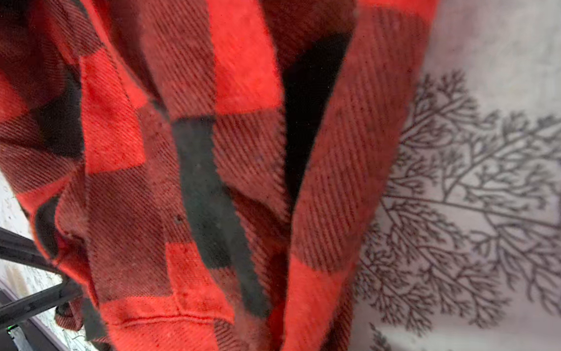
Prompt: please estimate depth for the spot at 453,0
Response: 6.5 cm.

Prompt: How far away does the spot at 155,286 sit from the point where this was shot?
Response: 10.9 cm.

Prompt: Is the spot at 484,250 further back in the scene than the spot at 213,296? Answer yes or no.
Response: No.

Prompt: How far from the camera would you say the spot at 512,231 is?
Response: 6.8 cm.

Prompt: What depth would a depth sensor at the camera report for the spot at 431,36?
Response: 6.9 cm.

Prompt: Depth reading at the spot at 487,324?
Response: 7.4 cm.

